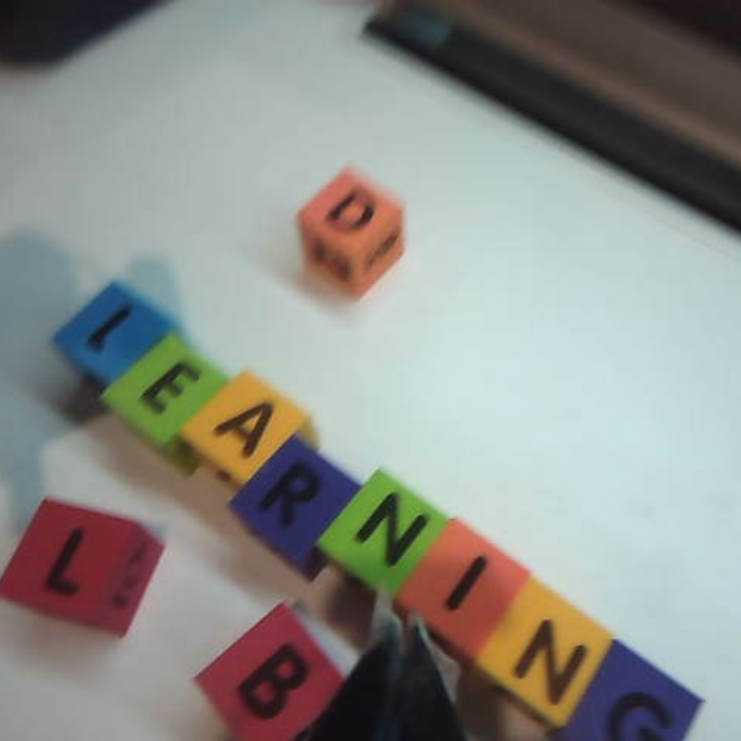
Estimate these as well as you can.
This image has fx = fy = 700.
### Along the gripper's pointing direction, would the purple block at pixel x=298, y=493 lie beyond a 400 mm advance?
Nope.

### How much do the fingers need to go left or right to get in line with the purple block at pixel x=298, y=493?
Left 85 mm.

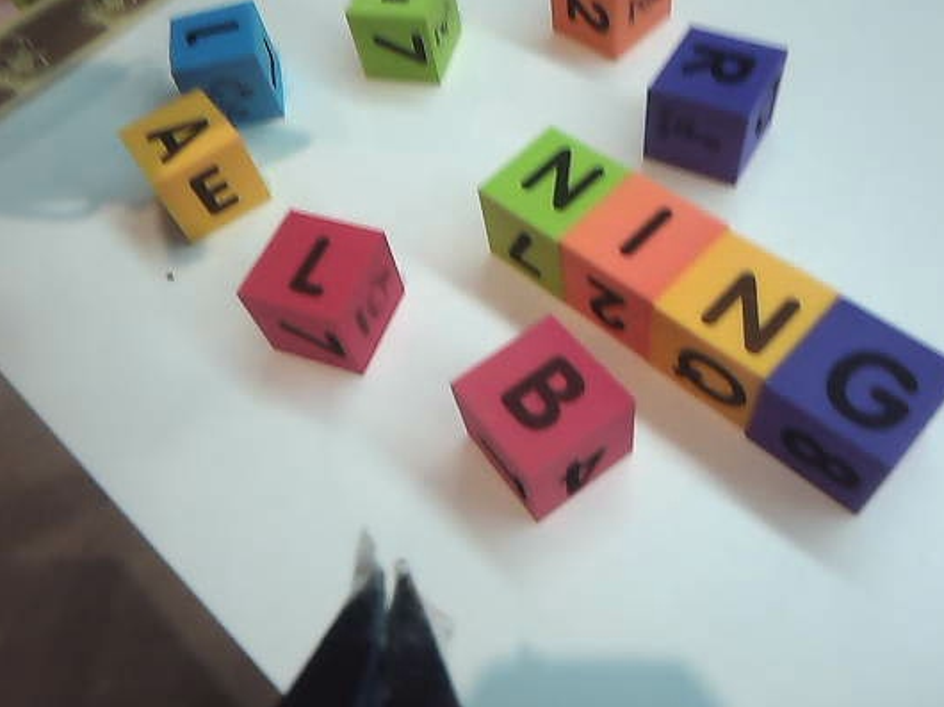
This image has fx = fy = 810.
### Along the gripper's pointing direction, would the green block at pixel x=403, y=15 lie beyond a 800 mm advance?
Nope.

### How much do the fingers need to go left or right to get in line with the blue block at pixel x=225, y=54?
Left 132 mm.

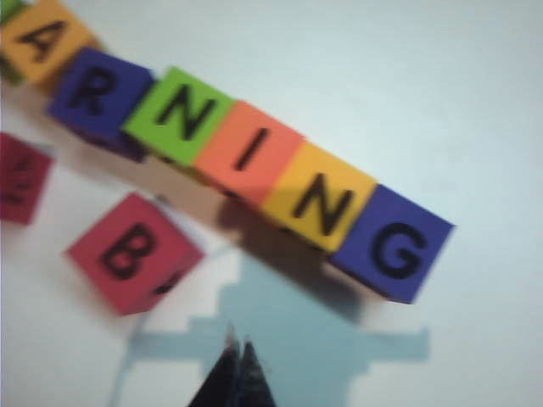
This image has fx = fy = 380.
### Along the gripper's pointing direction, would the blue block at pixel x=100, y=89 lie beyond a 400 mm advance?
Nope.

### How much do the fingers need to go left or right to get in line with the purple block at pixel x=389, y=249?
Right 70 mm.

